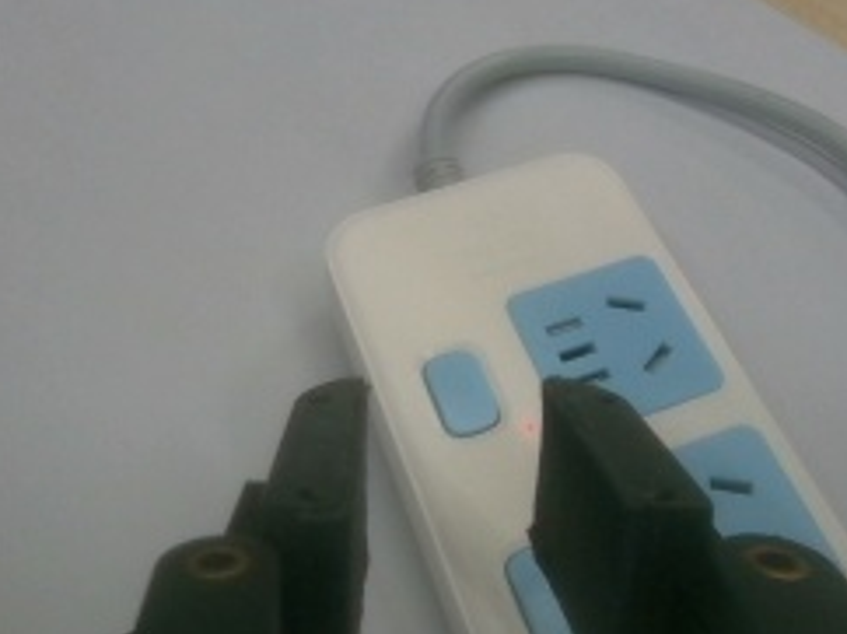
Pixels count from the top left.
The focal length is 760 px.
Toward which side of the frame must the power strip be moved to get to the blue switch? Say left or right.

Left.

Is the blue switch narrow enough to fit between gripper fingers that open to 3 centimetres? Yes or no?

Yes.

